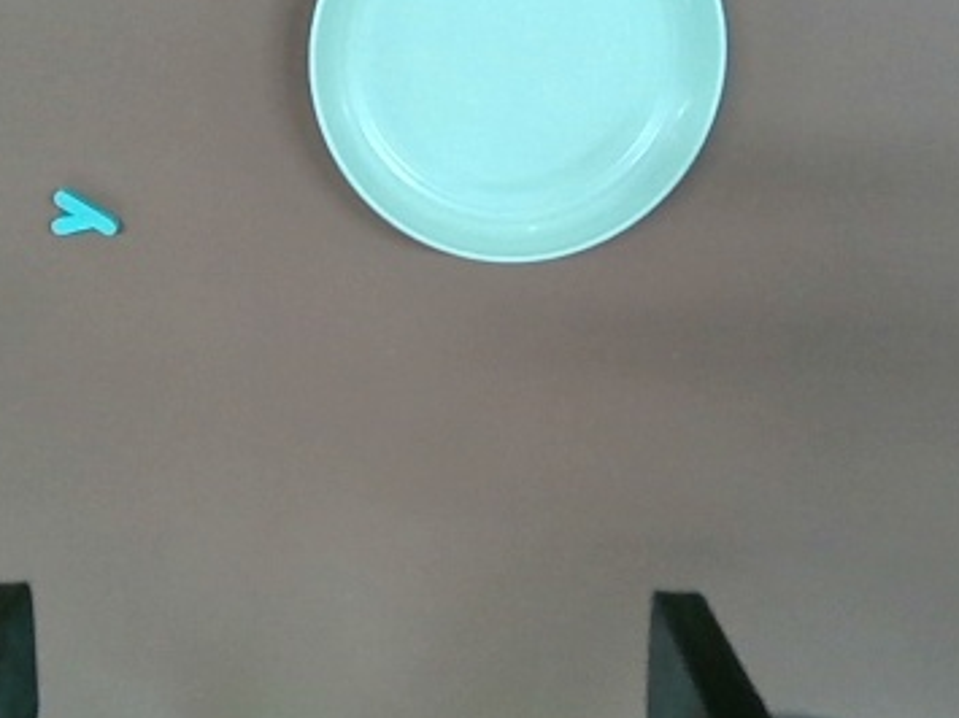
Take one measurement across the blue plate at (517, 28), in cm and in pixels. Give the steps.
True size ≈ 19.7 cm
Edges: (312, 53), (725, 53)
Size in the image = 725 − 312 = 413 px
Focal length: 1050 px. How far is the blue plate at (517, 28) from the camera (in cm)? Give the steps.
Distance = focal length × true size ÷ size in the image = 1050 × 19.7 ÷ 413 = 50.1 cm
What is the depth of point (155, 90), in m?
0.522
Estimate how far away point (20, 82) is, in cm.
51.9
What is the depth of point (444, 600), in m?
0.621
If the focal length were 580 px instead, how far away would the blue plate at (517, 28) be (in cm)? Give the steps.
Distance = focal length × true size ÷ size in the image = 580 × 19.7 ÷ 413 = 27.7 cm
